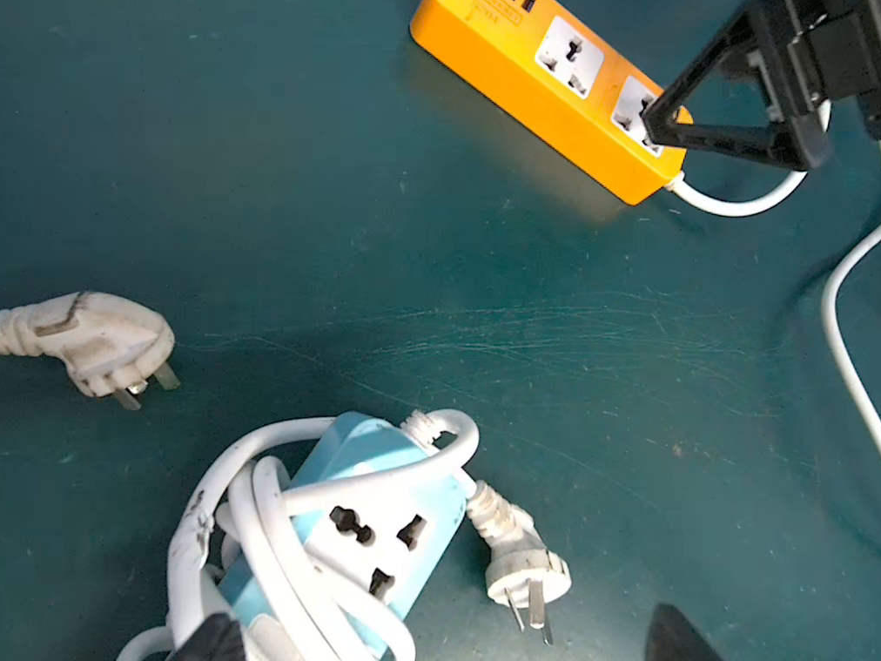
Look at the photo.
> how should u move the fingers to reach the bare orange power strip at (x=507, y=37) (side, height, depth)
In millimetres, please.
right 32, up 59 and forward 238
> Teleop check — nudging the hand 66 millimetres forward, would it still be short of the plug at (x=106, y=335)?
yes
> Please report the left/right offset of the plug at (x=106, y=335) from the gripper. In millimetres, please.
left 109
